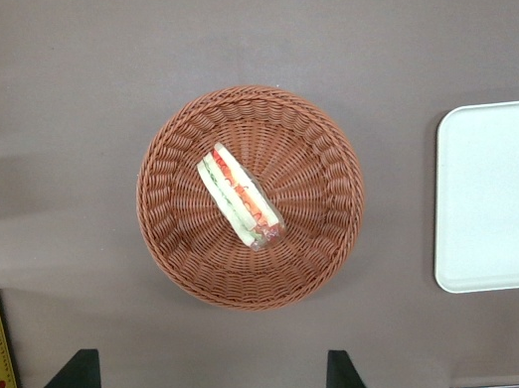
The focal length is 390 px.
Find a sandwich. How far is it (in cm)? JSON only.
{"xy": [240, 195], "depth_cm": 45.3}
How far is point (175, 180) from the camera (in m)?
0.534
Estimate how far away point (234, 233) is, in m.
0.546
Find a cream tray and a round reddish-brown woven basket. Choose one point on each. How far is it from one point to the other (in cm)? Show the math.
Cream tray: pixel (500, 194), depth ≈ 53.9 cm
Round reddish-brown woven basket: pixel (322, 256), depth ≈ 53.0 cm
Difference across the image ≈ 26.8 cm
Depth difference = 53.9 - 53.0 = 0.9 cm
Straight-line distance = sqrt(difference across the image^2 + depth difference^2) = sqrt(26.8^2 + 0.9^2) = 26.8 cm
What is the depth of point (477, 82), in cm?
50.8
